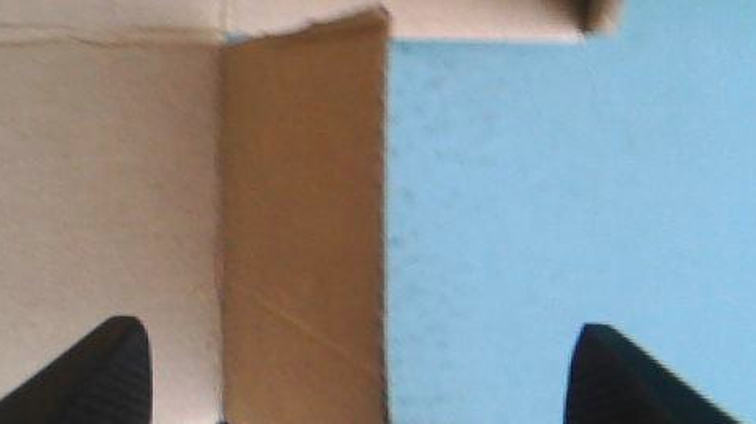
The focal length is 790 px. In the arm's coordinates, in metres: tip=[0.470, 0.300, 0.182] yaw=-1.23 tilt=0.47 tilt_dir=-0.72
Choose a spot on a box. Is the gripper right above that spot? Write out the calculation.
Box: pixel (66, 158)
Going straight down, the gripper lands at: (308, 330)
Error right in the image ≈ -0.035 m
Error up in the image ≈ 0.024 m
Image right, in the arm's axes = (cos(yaw), sin(yaw)) = (cos(-1.23), sin(-1.23)) = (0.334, -0.942)
Image up, in the arm's axes = (-sin(yaw), cos(yaw)) = (0.942, 0.334)
Move = error right × image right + error up × image up = -0.035 × (0.334, -0.942) + 0.024 × (0.942, 0.334) = (0.011, 0.041) m
Target = tip + move = (0.470, 0.300) + (0.011, 0.041) = (0.481, 0.341) m
Length of the move = √(0.011² + 0.041²) = 0.042 m
Lined up (within 0.02 m)? 0.042 ≥ 0.02, so no
